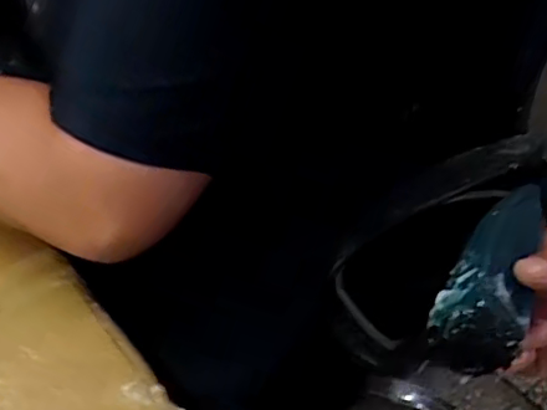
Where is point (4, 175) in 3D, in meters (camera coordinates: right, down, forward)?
(-0.168, -0.018, 0.452)

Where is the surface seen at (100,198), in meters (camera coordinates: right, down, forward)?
(-0.106, -0.004, 0.442)

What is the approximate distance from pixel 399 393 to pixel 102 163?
0.891 meters

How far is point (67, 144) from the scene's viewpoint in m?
0.429

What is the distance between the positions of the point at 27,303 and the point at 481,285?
0.359 meters

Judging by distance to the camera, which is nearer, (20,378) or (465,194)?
(20,378)

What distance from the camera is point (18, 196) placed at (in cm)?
45.3

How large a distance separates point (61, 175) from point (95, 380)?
0.138 meters

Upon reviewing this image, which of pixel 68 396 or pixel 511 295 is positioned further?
pixel 68 396

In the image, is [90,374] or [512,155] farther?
[512,155]

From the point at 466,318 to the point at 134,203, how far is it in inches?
9.35

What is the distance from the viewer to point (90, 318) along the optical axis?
51.7 centimetres

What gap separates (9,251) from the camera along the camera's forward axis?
1.847ft

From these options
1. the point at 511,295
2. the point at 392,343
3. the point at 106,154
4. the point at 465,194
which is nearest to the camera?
the point at 511,295

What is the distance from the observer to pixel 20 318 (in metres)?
0.523

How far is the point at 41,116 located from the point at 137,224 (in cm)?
8.7

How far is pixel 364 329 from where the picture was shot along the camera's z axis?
2.580 feet

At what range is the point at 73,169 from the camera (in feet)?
1.425

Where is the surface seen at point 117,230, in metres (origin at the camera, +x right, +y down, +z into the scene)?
(-0.099, 0.016, 0.456)

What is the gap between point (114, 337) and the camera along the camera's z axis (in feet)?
1.648

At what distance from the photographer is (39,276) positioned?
54.3cm

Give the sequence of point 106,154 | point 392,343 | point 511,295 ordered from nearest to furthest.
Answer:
point 511,295, point 106,154, point 392,343

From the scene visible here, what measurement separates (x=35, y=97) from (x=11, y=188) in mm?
61
